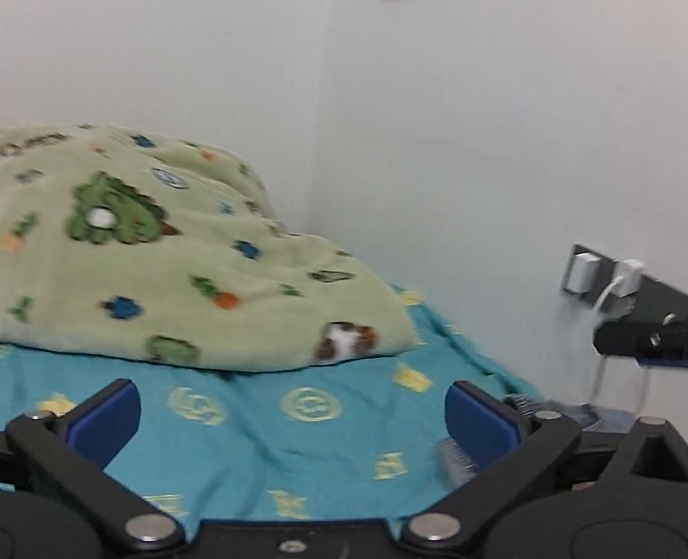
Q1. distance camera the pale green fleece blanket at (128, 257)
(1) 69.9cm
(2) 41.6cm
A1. 1

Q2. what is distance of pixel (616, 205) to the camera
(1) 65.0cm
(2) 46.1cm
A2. 1

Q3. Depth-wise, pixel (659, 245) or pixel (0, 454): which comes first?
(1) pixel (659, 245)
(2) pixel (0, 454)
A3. 2

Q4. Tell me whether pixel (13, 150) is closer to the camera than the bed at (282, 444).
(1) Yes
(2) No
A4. 2

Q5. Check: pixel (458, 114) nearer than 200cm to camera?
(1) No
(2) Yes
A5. 2

